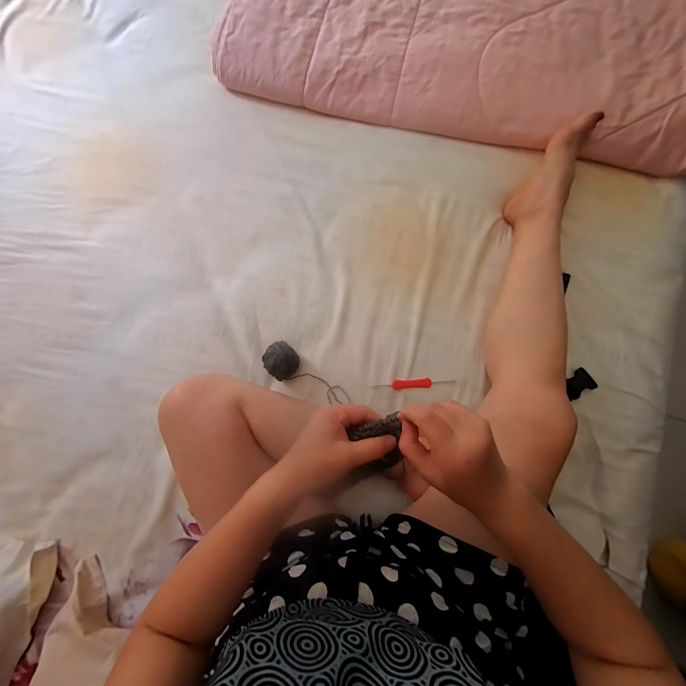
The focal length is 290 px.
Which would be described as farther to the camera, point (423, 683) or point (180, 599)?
point (180, 599)

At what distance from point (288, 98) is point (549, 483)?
0.784m

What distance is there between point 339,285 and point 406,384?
21.3 cm

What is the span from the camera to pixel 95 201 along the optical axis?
54.2 centimetres

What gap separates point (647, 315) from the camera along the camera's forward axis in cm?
50.0

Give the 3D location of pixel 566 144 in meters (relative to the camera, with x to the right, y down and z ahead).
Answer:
(0.371, -0.330, 0.488)

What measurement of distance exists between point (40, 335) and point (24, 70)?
1.922 ft

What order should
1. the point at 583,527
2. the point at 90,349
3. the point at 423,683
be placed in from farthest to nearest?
1. the point at 90,349
2. the point at 583,527
3. the point at 423,683

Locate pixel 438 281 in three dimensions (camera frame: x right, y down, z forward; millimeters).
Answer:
(172, -110, 530)

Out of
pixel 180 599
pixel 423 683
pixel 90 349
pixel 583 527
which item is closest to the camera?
pixel 423 683

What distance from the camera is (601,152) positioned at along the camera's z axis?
525 millimetres

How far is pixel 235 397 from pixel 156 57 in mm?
739

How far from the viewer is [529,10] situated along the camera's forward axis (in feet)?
1.791

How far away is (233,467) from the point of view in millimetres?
387

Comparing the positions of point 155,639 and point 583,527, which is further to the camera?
point 583,527

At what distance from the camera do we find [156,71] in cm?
60.5

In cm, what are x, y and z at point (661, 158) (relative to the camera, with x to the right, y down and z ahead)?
(57.5, -33.3, 53.1)

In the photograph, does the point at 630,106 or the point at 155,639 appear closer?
the point at 155,639

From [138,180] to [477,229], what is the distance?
25.46 inches

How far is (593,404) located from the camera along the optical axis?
0.480 meters

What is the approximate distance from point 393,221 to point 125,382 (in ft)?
1.834

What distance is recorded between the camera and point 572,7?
0.543 m

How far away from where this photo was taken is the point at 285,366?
1.562ft
